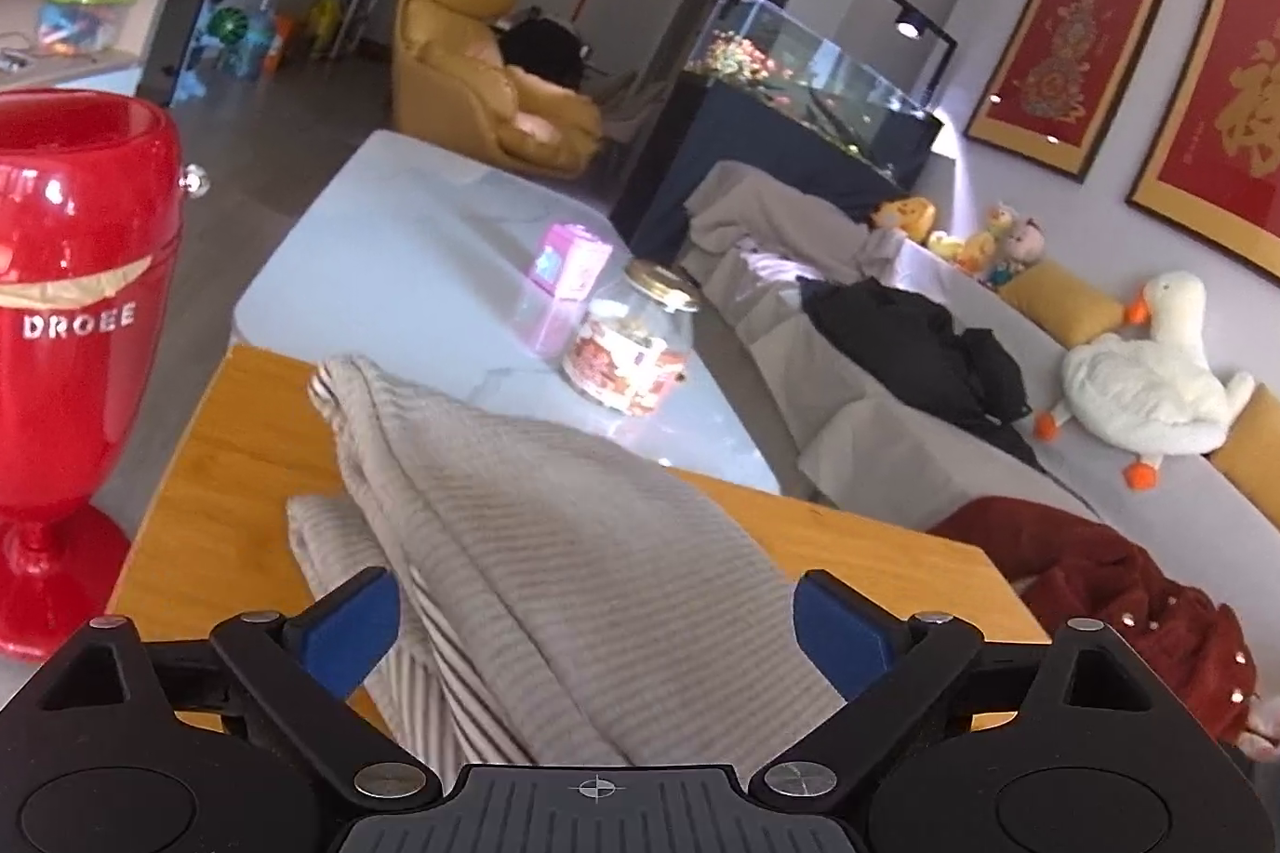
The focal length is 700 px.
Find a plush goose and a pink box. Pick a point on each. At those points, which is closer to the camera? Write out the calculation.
Plush goose: at (1149, 372), depth ~ 129.3 cm
Pink box: at (567, 259), depth ~ 92.7 cm
Depths: 92.7 < 129.3
Answer: pink box
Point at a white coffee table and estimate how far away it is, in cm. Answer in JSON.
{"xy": [426, 244], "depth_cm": 92.6}
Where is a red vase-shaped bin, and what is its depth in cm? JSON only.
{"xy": [33, 317], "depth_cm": 35.6}
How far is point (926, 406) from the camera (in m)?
1.355
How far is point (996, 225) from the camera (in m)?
2.064
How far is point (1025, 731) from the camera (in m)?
0.060
